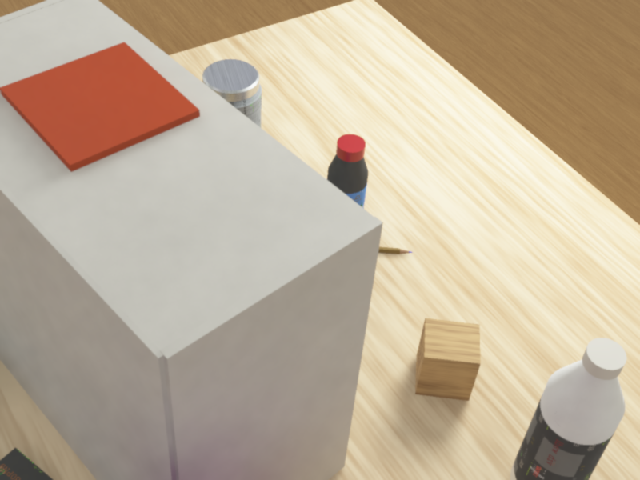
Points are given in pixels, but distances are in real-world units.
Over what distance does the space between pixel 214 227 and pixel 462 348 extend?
348mm

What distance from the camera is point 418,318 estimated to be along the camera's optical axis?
94.7 centimetres

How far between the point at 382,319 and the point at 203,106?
14.22 inches

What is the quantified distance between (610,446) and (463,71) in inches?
82.91

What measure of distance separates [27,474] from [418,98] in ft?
2.281

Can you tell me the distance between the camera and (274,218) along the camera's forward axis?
592mm

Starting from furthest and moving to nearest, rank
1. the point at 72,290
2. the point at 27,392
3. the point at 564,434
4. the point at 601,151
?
the point at 601,151, the point at 27,392, the point at 564,434, the point at 72,290

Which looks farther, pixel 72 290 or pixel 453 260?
pixel 453 260

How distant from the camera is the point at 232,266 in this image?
56.2 cm

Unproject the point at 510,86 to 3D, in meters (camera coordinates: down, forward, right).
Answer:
(-0.473, 2.787, 0.587)

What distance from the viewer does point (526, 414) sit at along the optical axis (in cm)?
87.2

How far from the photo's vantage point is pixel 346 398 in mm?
730

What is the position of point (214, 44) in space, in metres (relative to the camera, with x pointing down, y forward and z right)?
(-0.273, 1.267, -0.148)

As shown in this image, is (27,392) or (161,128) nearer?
(161,128)

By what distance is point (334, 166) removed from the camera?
95.2 centimetres

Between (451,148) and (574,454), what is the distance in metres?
0.504

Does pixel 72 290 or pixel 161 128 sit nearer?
pixel 72 290

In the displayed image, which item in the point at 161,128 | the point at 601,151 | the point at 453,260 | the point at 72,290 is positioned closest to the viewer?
the point at 72,290

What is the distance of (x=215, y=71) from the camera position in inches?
39.38

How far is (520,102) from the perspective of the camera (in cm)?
273.4

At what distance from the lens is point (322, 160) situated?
1.111 metres

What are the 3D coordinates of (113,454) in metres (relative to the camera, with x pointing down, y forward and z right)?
(0.167, 0.704, -0.161)

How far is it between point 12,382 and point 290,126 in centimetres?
47.7
